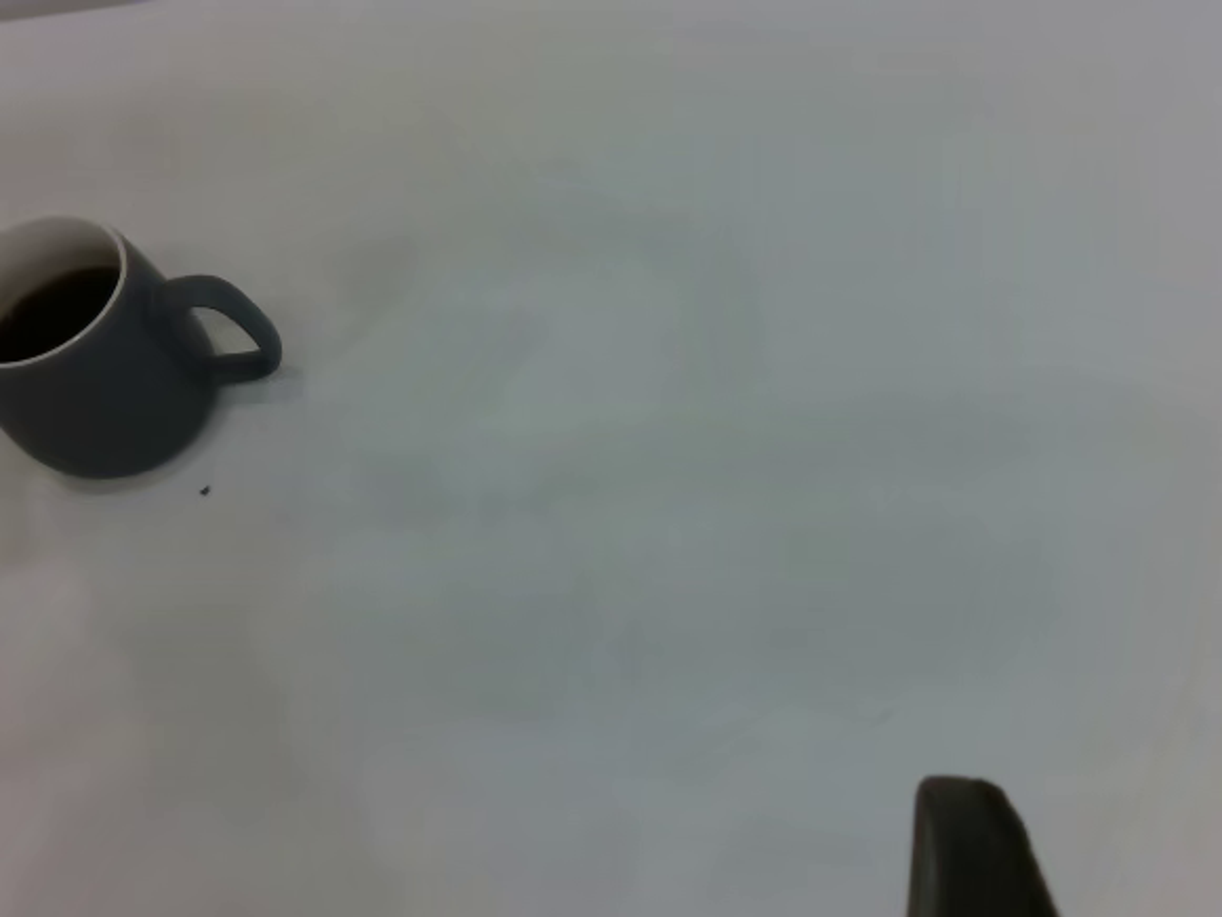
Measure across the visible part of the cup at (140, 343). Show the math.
Physical size ~ 9.6 cm
Edge pixels: (140, 253), (140, 472)
Size in the image = 472 - 253 = 219 px
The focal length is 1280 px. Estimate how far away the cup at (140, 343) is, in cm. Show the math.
Distance from the camera = focal length * physical size / size in the image = 1280 * 9.6 / 219 = 56.1 cm
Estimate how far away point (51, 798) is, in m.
0.49
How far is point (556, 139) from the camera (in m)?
0.64
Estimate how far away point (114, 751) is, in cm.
50.0
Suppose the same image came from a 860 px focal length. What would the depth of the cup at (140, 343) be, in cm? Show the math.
Distance from the camera = focal length * physical size / size in the image = 860 * 9.6 / 219 = 37.7 cm
